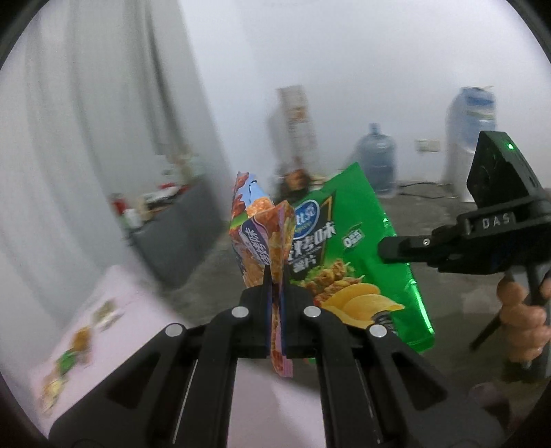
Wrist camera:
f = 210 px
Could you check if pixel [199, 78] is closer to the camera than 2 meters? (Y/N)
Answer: Y
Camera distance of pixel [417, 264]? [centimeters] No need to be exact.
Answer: 80 centimeters
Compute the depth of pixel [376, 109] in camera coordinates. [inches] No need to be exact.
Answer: 46 inches
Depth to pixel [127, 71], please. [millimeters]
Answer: 807 millimeters
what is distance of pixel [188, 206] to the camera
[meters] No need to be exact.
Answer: 1.10 meters
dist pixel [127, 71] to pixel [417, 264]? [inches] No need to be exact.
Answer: 75 inches
